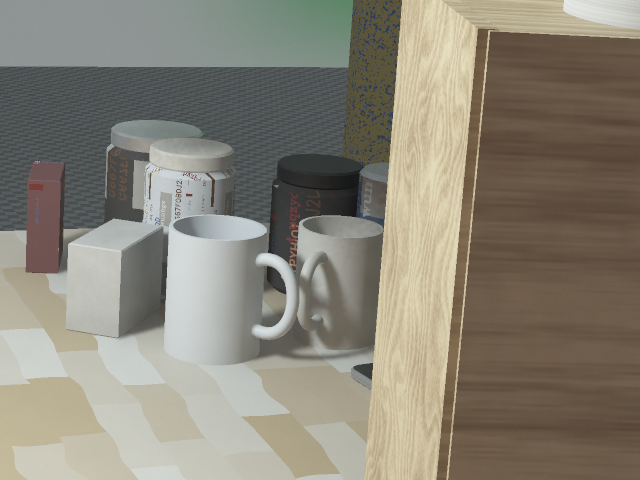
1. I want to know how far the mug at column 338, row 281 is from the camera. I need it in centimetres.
138
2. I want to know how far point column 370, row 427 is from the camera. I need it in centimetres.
103
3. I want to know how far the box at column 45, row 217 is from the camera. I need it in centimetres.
152
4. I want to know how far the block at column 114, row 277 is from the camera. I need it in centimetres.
137
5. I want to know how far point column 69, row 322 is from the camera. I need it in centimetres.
139
